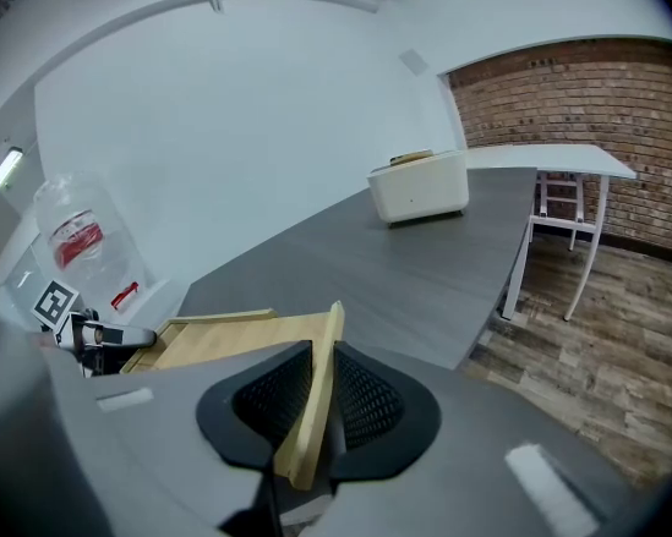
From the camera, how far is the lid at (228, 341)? Roughly 14.6cm.
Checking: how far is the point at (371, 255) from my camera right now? Roughly 35.3cm.
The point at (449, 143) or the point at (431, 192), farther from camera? The point at (449, 143).
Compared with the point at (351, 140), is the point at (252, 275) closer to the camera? Yes.
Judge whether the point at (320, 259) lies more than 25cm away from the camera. Yes.
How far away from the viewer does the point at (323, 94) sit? Roughly 71.6cm.
